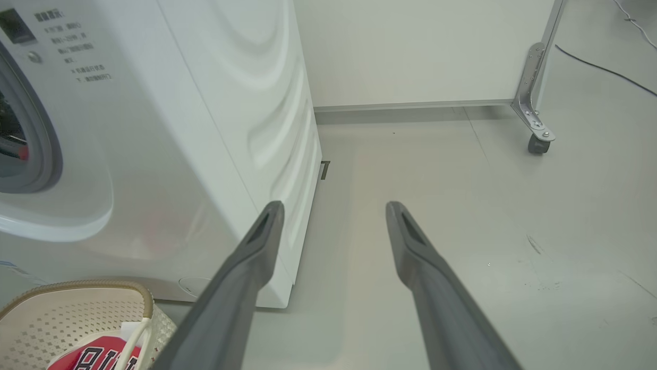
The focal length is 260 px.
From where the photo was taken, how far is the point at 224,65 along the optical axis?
28.9 centimetres

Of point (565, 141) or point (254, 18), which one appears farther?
point (565, 141)

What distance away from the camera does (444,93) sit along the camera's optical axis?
0.83m

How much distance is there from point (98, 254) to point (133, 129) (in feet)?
0.97

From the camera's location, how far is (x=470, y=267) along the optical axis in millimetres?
520

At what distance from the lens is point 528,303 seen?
45.4 cm

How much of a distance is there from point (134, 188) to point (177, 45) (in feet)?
0.48

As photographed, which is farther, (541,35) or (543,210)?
(541,35)

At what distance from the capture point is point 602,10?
5.624ft

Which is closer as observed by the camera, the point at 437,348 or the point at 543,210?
the point at 437,348

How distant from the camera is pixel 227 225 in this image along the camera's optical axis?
0.29 meters

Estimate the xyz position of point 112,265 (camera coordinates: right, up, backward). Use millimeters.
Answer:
(-350, -129, -397)

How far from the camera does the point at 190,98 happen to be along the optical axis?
0.767 feet

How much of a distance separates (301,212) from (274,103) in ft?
0.79

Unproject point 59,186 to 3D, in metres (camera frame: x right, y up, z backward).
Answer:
(-0.337, -0.001, -0.307)

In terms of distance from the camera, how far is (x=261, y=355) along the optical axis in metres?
0.44

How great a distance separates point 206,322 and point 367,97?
34.52 inches

